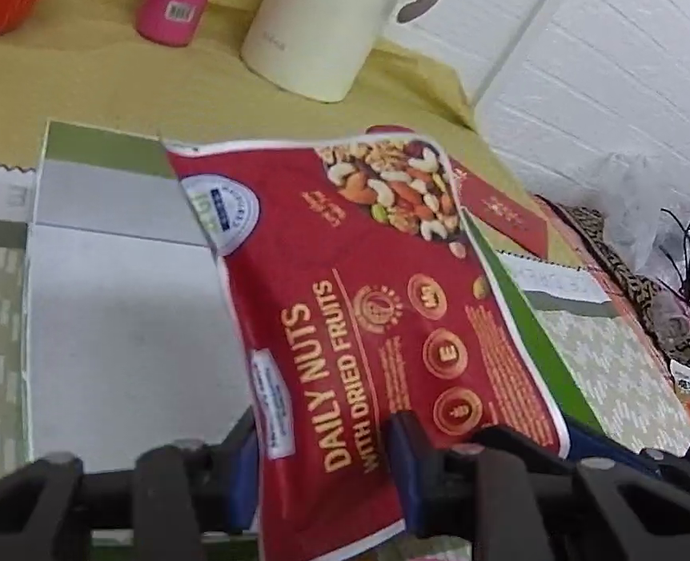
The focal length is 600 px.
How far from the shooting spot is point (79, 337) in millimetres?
266

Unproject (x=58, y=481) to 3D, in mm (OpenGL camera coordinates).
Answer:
(-45, -32, -82)

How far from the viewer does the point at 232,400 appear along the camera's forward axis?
0.283 metres

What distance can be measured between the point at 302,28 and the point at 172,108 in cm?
17.8

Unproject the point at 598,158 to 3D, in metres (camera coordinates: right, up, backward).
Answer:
(0.472, 0.228, -1.029)

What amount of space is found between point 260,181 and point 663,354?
78.5 cm

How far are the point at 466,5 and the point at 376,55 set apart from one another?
146mm

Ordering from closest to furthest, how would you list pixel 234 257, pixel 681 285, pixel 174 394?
pixel 234 257 < pixel 174 394 < pixel 681 285

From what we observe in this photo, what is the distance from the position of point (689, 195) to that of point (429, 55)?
0.840 metres

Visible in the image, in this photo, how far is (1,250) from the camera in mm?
277

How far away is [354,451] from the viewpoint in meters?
0.151

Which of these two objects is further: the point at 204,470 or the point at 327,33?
the point at 327,33

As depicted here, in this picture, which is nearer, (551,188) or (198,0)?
(198,0)

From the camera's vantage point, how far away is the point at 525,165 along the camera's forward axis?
980mm

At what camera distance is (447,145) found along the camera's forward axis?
0.695 m

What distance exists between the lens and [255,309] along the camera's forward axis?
0.156 m

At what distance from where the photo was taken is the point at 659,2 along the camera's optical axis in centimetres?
79.6
